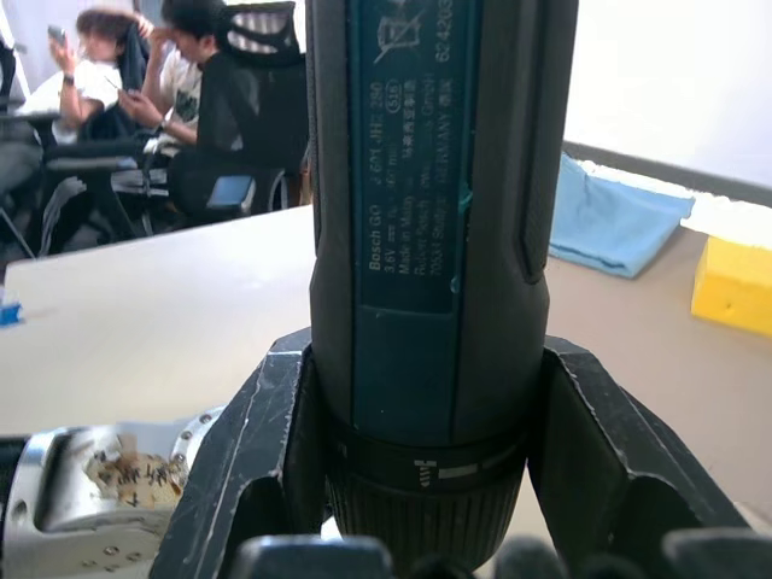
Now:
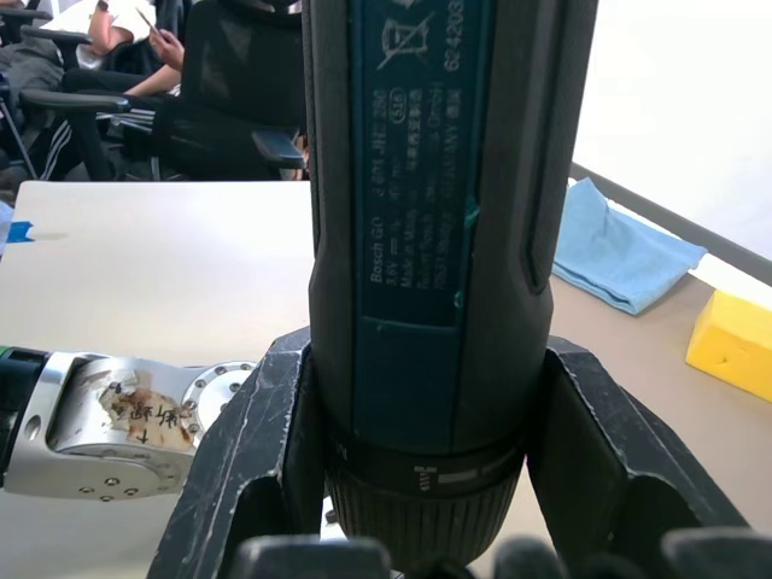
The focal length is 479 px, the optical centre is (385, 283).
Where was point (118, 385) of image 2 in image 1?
[102, 453]
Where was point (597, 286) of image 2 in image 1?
[589, 256]
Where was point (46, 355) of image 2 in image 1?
[25, 438]
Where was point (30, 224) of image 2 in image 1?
[19, 306]
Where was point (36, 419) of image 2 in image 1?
[22, 504]
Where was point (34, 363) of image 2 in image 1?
[14, 449]
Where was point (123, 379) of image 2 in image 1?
[107, 446]
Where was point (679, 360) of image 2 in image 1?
[685, 313]
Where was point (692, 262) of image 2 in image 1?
[683, 212]
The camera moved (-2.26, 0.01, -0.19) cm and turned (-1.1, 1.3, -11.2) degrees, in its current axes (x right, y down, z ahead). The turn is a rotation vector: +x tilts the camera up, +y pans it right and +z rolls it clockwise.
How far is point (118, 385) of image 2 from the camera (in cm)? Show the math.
Match in image 1: (102, 453)
Lens distortion: small
With the camera's turn undone = (102, 453) rotated by (1.1, -1.3, 11.2) degrees = (62, 386)
Disparity in x = 62 - 118 = -56 px
Pixels from centre = 62 - 385 = -323 px
Depth = (focal length · move right - pixels from centre · move ahead) / disparity = (479 · (-2.26) - (-323) · (-0.19)) / (-56) = (-1082.54 - 61.37) / (-56) = -1143.91 / (-56) = 20.4 cm
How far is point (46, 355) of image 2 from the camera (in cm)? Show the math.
Match in image 1: (25, 438)
Lens distortion: small
With the camera's turn undone = (25, 438) rotated by (1.1, -1.3, 11.2) degrees = (-13, 356)
Disparity in x = -13 - 46 = -59 px
Pixels from centre = -13 - 385 = -398 px
Depth = (focal length · move right - pixels from centre · move ahead) / disparity = (479 · (-2.26) - (-398) · (-0.19)) / (-59) = (-1082.54 - 75.62) / (-59) = -1158.16 / (-59) = 19.6 cm
